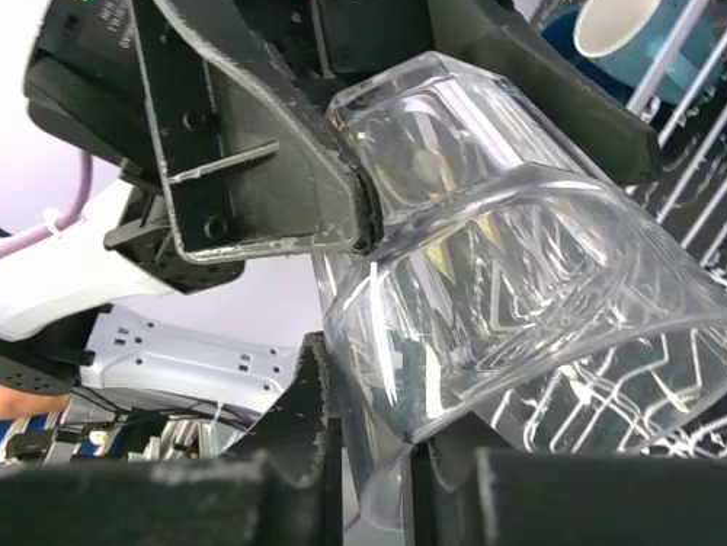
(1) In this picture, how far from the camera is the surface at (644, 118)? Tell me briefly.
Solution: Measured from the camera, the surface at (644, 118) is 49.9 cm away.
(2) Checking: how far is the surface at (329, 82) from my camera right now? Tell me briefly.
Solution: The distance from the camera to the surface at (329, 82) is 18.4 cm.
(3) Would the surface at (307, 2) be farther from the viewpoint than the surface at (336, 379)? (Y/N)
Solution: Y
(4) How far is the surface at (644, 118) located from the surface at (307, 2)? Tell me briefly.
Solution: The distance from the surface at (644, 118) to the surface at (307, 2) is 41.3 cm.
